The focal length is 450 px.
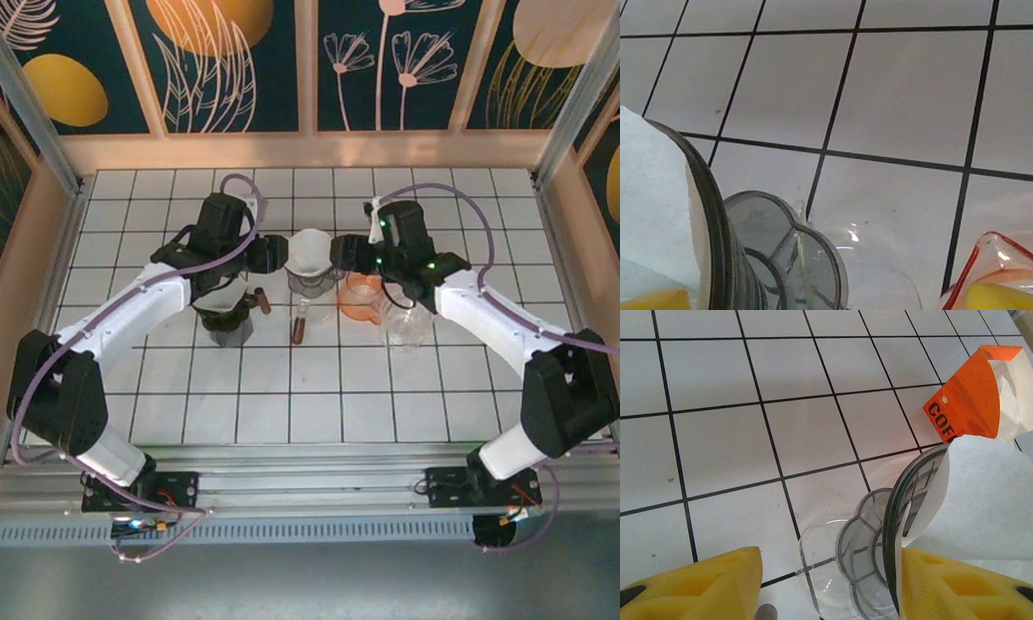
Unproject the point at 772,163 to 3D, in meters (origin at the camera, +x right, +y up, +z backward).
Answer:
(-0.041, -0.007, -0.335)

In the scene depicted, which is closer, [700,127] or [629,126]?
[629,126]

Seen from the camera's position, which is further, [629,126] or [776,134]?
[776,134]

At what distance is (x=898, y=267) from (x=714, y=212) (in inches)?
7.41

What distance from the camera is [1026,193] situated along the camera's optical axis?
25.5 cm

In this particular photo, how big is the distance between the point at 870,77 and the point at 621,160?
0.23 m

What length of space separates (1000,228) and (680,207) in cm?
19.7

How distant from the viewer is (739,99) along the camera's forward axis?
37.1 cm

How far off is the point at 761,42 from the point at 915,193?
19.4 cm

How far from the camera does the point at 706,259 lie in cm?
10.0

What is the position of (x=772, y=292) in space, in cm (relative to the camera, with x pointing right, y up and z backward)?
(-2.1, -5.3, -17.2)

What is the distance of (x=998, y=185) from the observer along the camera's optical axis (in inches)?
10.33

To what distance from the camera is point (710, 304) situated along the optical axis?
0.316ft

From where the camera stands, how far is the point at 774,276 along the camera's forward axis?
173 mm

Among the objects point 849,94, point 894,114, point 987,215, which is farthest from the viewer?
point 849,94

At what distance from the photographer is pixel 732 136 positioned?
0.36 m

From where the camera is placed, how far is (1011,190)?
0.847ft

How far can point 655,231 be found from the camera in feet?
0.40

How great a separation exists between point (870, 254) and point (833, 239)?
0.03m

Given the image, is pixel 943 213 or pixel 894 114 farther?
pixel 894 114

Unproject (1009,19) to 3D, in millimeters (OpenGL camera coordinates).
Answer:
(121, 89, -293)

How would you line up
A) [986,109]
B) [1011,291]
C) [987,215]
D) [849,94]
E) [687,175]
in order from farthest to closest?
[849,94]
[986,109]
[987,215]
[687,175]
[1011,291]

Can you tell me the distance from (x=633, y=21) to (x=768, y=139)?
0.819 ft
